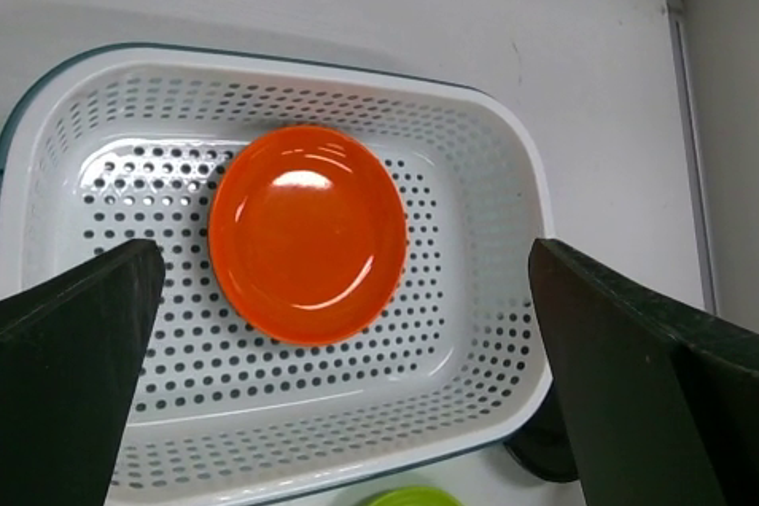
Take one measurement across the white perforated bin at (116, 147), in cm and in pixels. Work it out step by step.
True size ≈ 24.9 cm
Edges: (222, 52), (317, 488)
Apparent size = √((317 - 222)² + (488 - 52)²) = 446 px
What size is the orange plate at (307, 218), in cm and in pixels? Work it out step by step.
True size ≈ 14.8 cm
Edges: (276, 338), (339, 133)
Apparent size = √((339 - 276)² + (338 - 133)²) = 214 px
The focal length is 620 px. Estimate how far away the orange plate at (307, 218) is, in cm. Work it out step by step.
Distance from the camera = focal length · true size / apparent size = 620 · 14.8 / 214 = 42.9 cm
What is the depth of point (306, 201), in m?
0.440
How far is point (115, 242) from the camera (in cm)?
38.7
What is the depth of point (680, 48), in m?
0.757
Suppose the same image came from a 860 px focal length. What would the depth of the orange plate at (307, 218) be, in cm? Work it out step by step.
Distance from the camera = focal length · true size / apparent size = 860 · 14.8 / 214 = 59.5 cm
